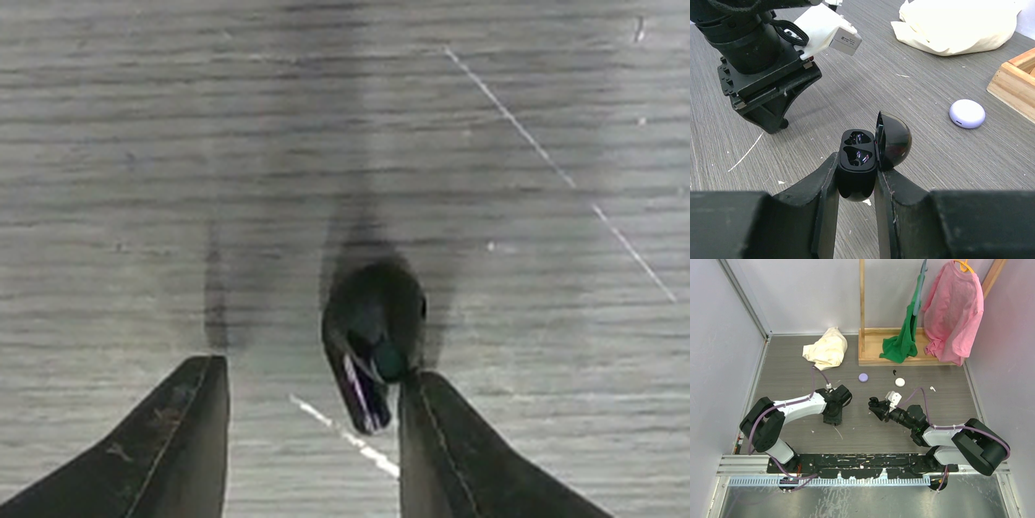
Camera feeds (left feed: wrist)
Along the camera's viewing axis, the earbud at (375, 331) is 14.1 centimetres out.
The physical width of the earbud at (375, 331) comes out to 1.4 centimetres.
